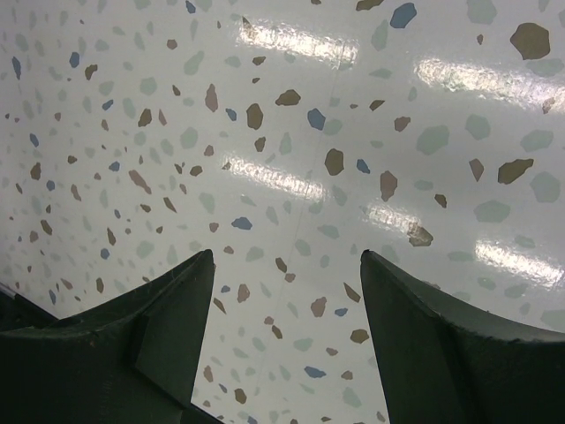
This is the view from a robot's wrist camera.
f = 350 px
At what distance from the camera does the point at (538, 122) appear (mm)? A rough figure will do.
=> 195mm
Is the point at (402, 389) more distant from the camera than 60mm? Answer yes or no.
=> Yes
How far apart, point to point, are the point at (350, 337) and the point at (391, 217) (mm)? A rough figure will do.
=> 108mm
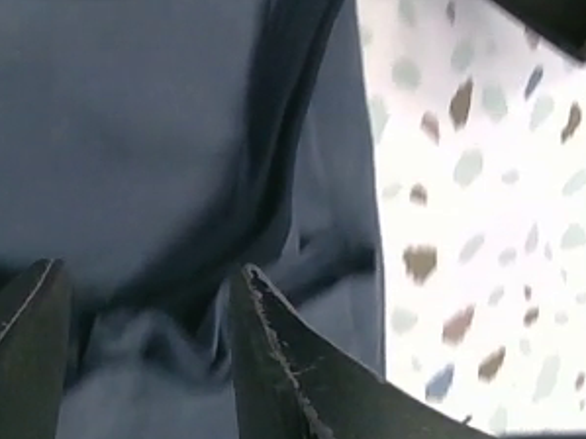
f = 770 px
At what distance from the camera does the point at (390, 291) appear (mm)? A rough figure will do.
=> 324mm
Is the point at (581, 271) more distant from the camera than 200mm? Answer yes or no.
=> Yes
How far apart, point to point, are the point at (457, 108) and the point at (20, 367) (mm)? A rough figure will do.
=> 264mm
